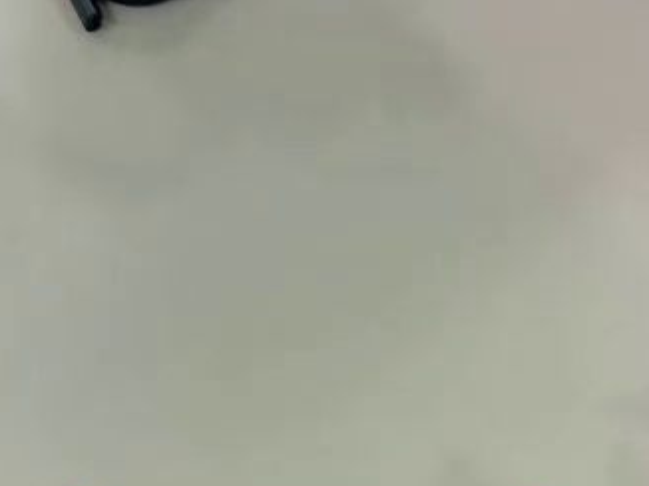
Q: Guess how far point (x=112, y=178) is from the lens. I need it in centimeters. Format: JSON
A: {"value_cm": 39.7}
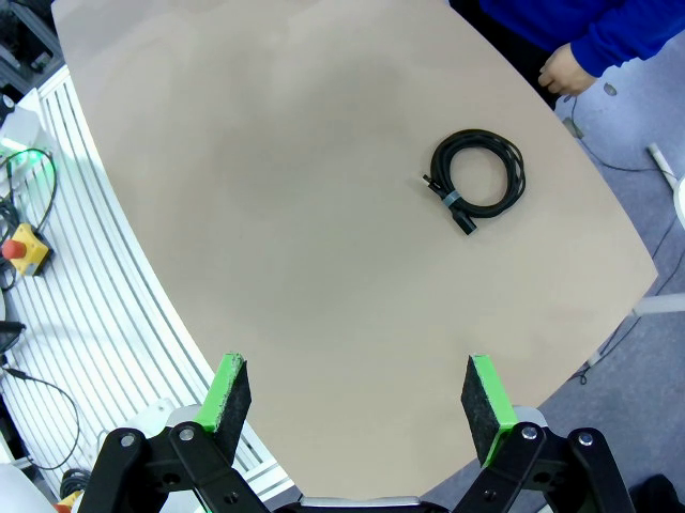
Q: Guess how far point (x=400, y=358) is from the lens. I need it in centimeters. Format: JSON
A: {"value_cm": 45.0}
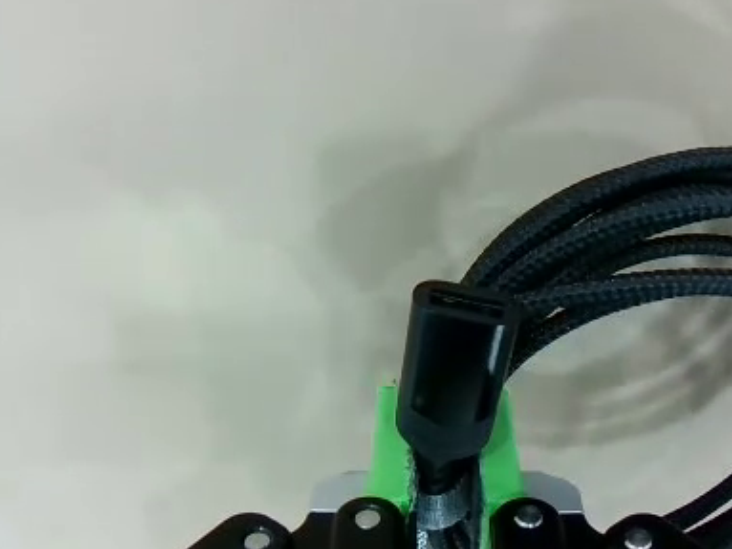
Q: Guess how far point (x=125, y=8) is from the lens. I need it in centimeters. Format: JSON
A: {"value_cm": 13.7}
